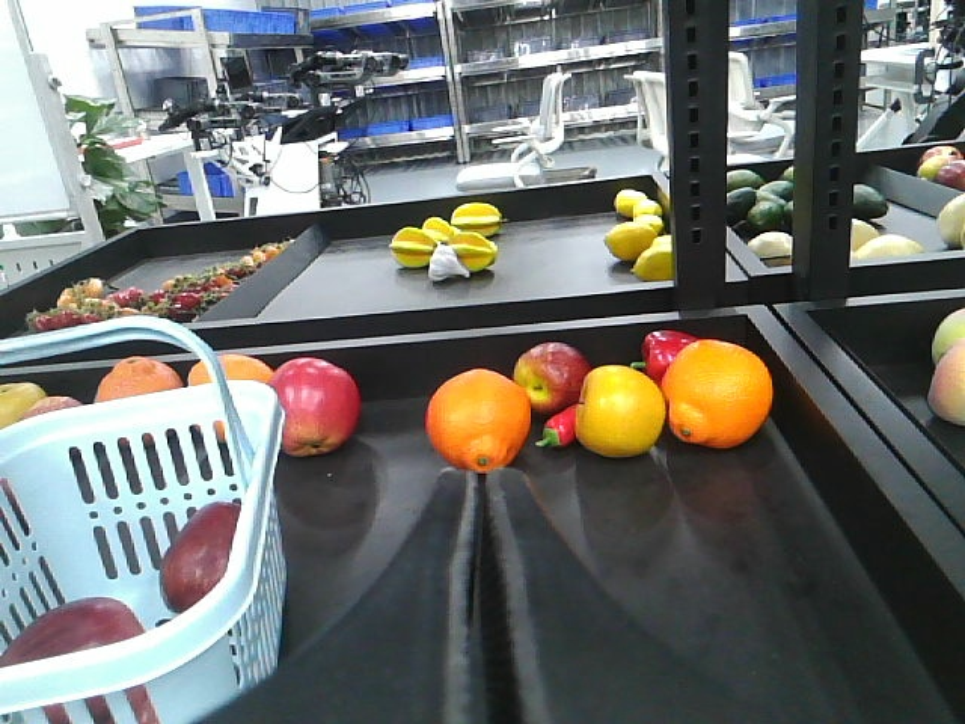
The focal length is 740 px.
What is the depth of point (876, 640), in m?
0.448
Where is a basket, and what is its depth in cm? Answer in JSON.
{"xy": [106, 475], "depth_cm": 55.1}
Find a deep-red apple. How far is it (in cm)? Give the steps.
Position in the image: (317, 391)
Edge pixels: (308, 358), (327, 451)
Apparent size = sqrt((327 - 308)^2 + (451 - 358)^2) = 95 px
Actual size ≈ 9.3 cm
Depth = focal length * actual size / apparent size = 740 * 9.3 / 95 = 72.4 cm
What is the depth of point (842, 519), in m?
0.546
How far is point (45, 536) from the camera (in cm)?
52.2
